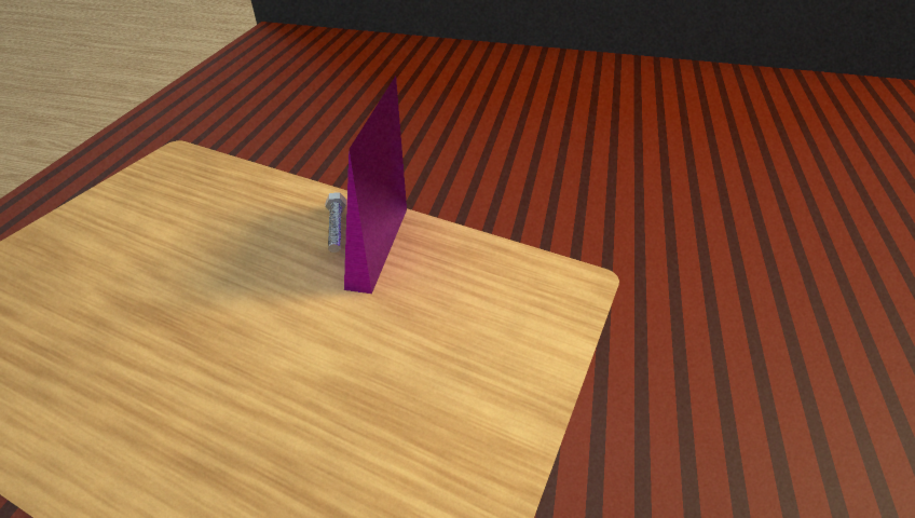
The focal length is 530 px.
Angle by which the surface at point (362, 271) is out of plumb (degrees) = 0
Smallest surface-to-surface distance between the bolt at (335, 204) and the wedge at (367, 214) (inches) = 0.8
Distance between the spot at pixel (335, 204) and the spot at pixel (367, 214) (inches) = 5.0
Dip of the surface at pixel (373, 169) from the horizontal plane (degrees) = 90
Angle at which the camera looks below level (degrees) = 43
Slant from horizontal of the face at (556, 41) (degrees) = 89
